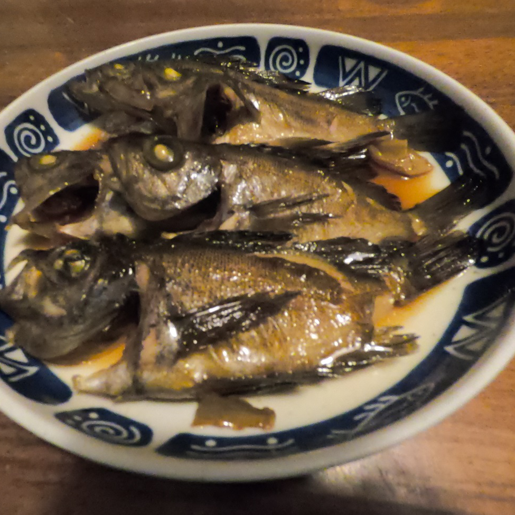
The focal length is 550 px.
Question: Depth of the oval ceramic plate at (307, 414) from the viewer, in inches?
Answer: Approximately 9 in

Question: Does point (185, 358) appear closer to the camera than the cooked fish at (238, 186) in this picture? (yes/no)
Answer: Yes

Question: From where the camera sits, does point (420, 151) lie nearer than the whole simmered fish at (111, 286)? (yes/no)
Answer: No

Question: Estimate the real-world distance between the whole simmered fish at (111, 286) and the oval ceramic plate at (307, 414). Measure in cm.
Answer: Approximately 10 cm

